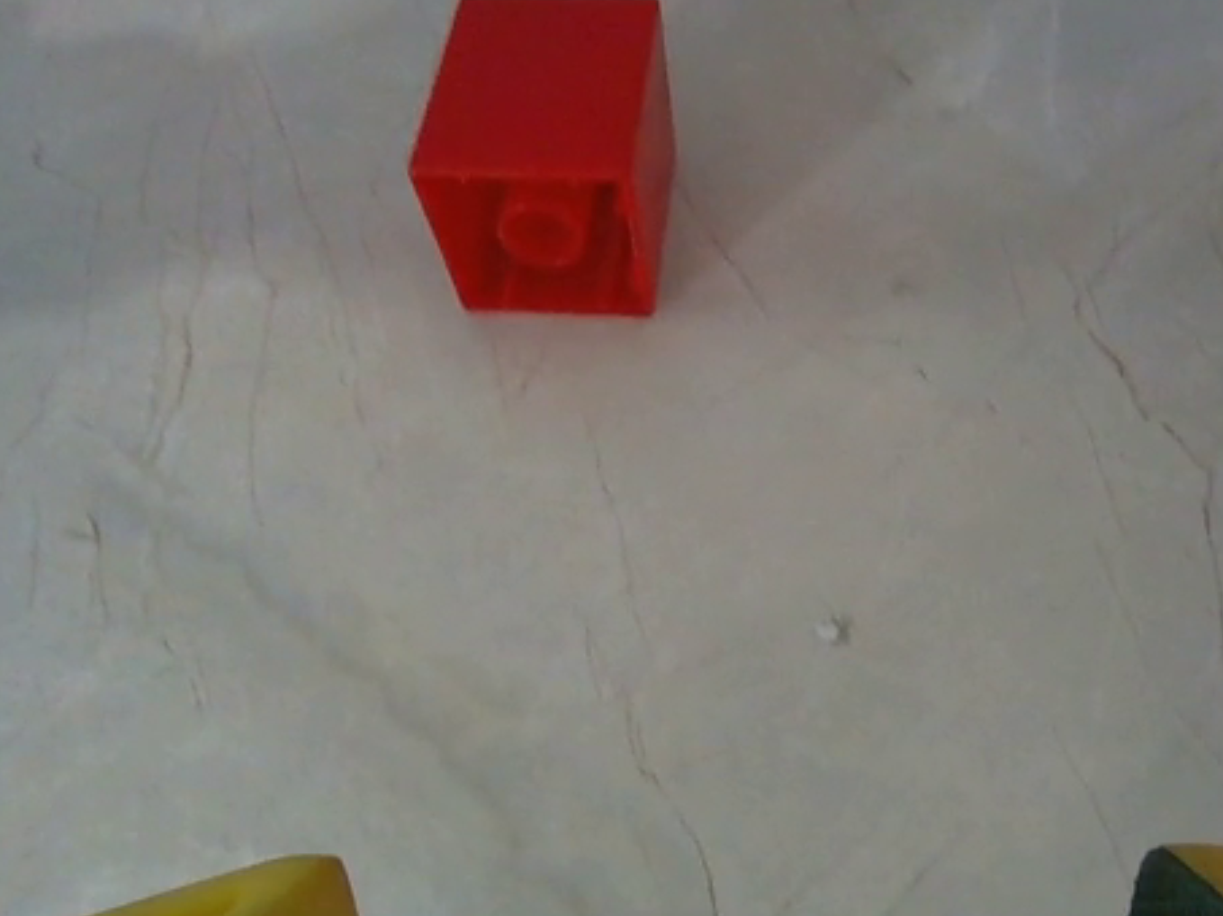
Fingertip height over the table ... 4.0 centimeters
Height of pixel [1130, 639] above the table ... 0.0 centimeters
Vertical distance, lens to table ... 13.9 centimeters
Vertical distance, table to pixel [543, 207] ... 2.3 centimeters
